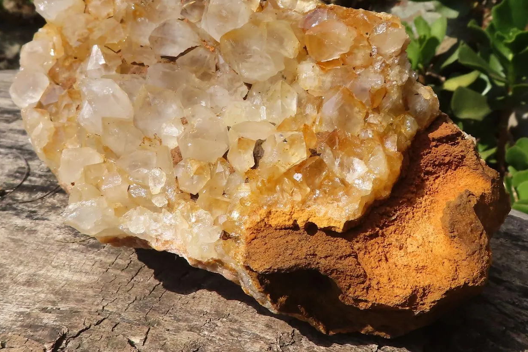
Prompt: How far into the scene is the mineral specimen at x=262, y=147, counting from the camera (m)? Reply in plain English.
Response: The mineral specimen at x=262, y=147 is at a depth of 0.265 meters.

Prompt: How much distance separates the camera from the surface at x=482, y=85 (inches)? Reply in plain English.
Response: The surface at x=482, y=85 is at a depth of 17.1 inches.

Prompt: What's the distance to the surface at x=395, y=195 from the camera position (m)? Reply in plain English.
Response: The surface at x=395, y=195 lies at roughly 0.264 meters from the camera.

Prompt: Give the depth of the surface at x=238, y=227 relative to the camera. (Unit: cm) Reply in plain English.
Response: Relative to the camera, the surface at x=238, y=227 sits at a depth of 25.7 centimeters.

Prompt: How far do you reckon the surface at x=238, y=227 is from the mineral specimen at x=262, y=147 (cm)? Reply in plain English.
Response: As the crow flies, the surface at x=238, y=227 to the mineral specimen at x=262, y=147 is 3.1 centimeters.

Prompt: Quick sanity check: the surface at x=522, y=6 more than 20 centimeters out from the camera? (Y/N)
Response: Y

